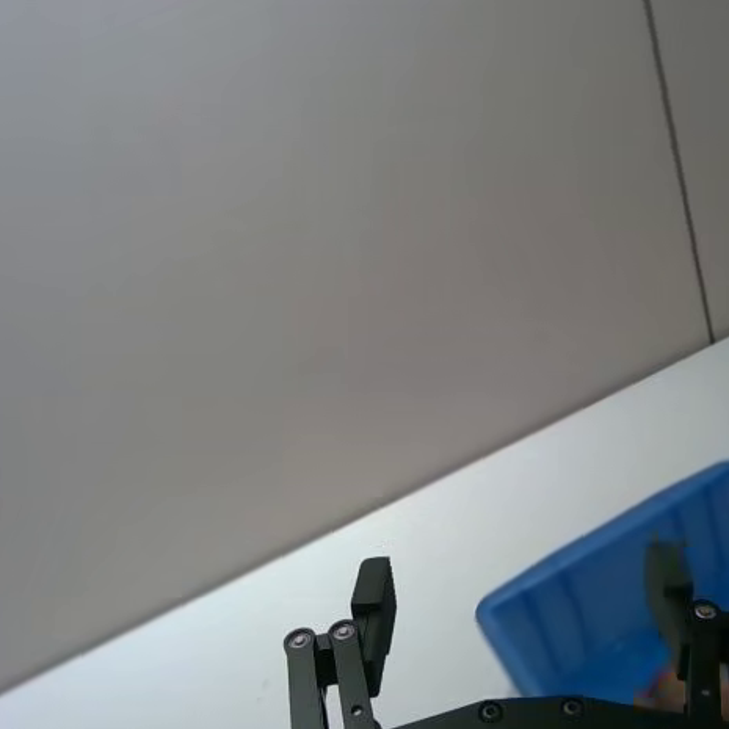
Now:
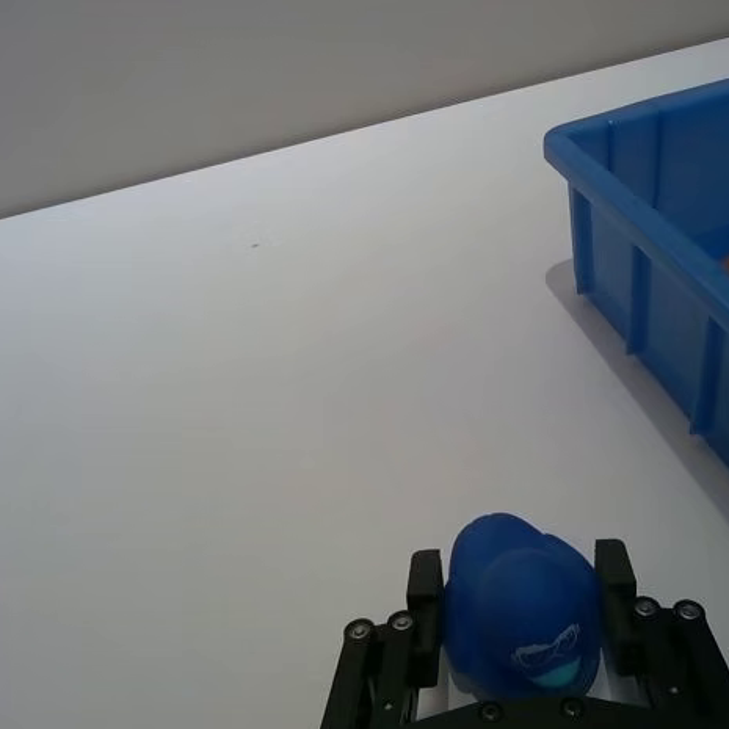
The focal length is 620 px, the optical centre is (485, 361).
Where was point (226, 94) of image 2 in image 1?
[247, 518]
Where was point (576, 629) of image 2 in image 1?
out of view
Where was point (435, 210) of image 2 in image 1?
[420, 615]
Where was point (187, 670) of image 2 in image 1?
out of view
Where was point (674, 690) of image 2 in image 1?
on the gripper
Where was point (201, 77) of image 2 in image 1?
[227, 511]
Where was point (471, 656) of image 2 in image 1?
out of view
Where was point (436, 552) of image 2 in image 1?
out of view
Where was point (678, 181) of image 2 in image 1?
[593, 606]
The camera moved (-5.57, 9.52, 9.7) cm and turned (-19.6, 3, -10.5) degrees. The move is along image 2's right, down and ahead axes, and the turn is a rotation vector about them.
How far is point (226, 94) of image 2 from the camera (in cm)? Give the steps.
In image 1: (247, 518)
Lens distortion: small
Corrected for the turn = (247, 518) rotated by (19.6, -3, 10.5) degrees = (207, 255)
Parallax in y = 255 - 94 = 161 px
Pixels from centre = 255 - 361 = -106 px
Depth = (focal length * move down - pixels from centre * move ahead) / parallax = (620 * 9.52 - (-106) * 9.7) / 161 = (5902.4 - (-1028.2)) / 161 = 6930.6 / 161 = 43.0 cm
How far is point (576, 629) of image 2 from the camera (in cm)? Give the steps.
In image 1: out of view, so can't triangulate
Estimated depth: about 14.4 cm
